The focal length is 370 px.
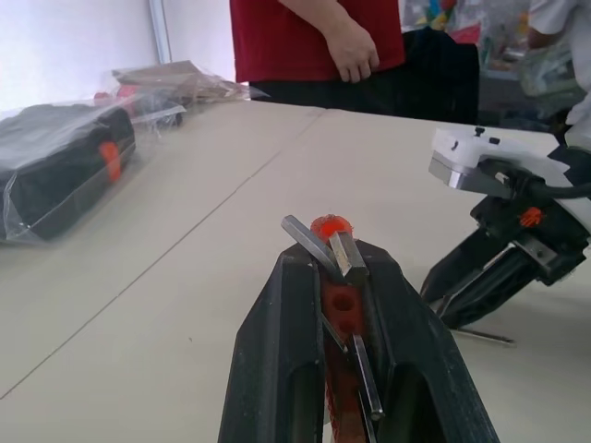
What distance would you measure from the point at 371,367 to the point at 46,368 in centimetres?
23.3

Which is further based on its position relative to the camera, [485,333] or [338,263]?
[485,333]

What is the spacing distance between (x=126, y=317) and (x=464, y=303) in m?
0.223

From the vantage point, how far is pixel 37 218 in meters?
0.308

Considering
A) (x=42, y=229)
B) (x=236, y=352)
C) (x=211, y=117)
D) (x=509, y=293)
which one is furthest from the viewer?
(x=211, y=117)

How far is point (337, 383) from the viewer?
0.068 metres

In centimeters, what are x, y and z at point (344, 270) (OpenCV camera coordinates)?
(1.0, 1.0, 7.4)

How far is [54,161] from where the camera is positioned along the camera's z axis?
32.7 cm

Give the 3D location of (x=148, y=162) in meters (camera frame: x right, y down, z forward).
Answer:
(-0.195, -0.080, 0.479)

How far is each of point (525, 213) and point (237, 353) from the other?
0.188m

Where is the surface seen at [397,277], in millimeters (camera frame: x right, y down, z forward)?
(21, 11, 74)

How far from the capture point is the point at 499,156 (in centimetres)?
18.4

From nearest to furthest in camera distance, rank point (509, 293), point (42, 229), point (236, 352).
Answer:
1. point (236, 352)
2. point (509, 293)
3. point (42, 229)

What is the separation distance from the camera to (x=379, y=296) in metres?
0.069

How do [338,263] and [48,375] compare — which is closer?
[338,263]

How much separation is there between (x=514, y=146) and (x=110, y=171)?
38.7 centimetres

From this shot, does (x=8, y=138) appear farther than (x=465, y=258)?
Yes

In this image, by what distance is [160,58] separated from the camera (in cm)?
104.2

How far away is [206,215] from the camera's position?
0.372 meters

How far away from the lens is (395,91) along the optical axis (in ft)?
2.601

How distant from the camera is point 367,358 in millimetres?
66

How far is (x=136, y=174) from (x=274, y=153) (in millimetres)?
183

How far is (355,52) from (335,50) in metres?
0.039
